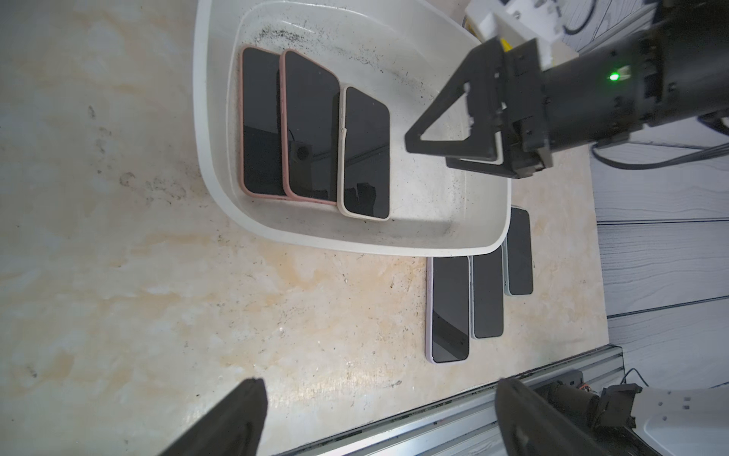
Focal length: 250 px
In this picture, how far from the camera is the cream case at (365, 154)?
Approximately 29.9 cm.

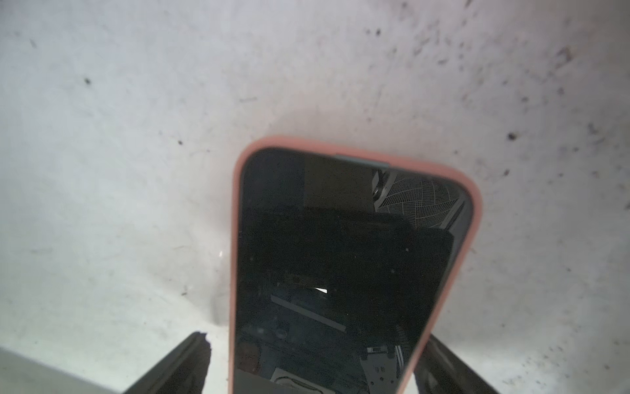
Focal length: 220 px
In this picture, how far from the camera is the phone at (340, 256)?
Approximately 7.8 cm.

